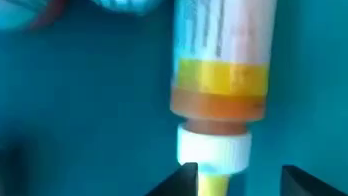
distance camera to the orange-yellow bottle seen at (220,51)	95 mm
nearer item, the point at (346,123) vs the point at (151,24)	the point at (151,24)
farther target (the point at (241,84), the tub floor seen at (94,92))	the tub floor seen at (94,92)
